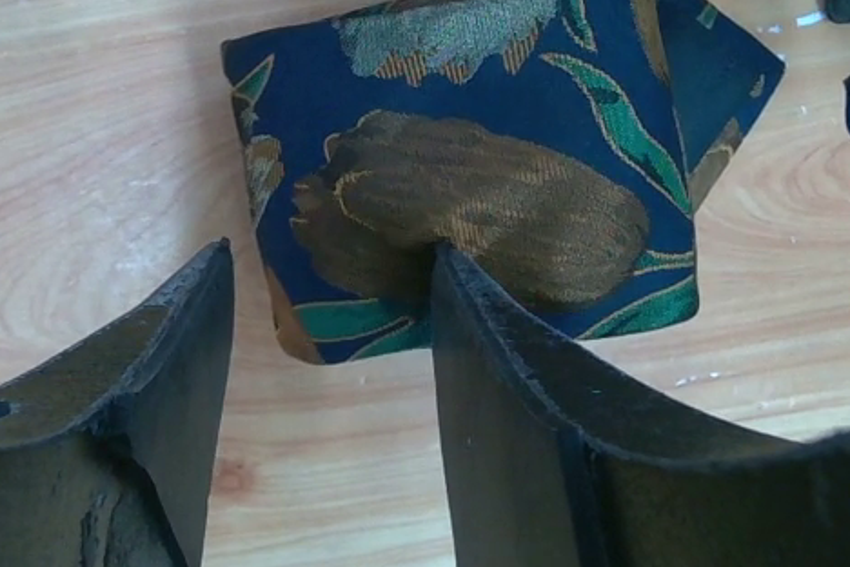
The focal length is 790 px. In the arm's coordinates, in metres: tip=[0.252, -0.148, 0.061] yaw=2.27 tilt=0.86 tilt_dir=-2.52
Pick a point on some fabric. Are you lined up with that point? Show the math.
Fabric: pixel (509, 113)
Where the gripper would land if lowered vertically: (331, 262)
Error right in the picture: about 0.029 m
Error up in the picture: about 0.029 m
Picture right, in the arm's axes = (cos(yaw), sin(yaw)) = (cos(2.27), sin(2.27)) = (-0.644, 0.765)
Picture up, in the arm's axes = (-sin(yaw), cos(yaw)) = (-0.765, -0.644)
Move = error right * picture right + error up * picture up = 0.029 * (-0.644, 0.765) + 0.029 * (-0.765, -0.644) = (-0.041, 0.004) m
Goal = tip + move = (0.252, -0.148) + (-0.041, 0.004) = (0.211, -0.144) m
Distance to move = sqrt((-0.041)^2 + 0.004^2) = 0.041 m
Lined up (within 0.02 m)? 0.041 >= 0.02, so no
